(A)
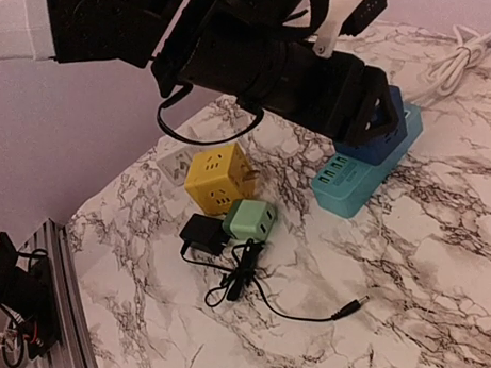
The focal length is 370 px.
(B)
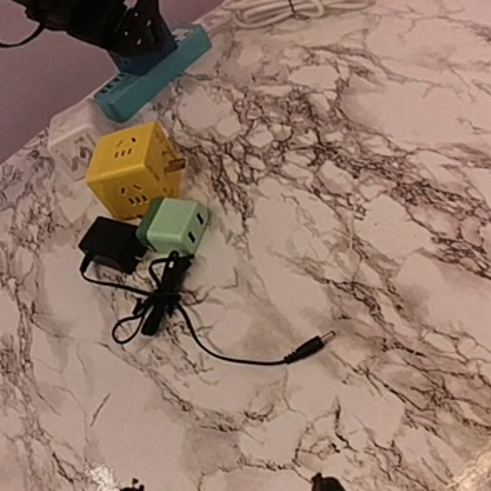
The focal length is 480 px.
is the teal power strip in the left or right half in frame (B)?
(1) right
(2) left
(2) left
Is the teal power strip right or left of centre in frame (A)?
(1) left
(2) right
(2) right
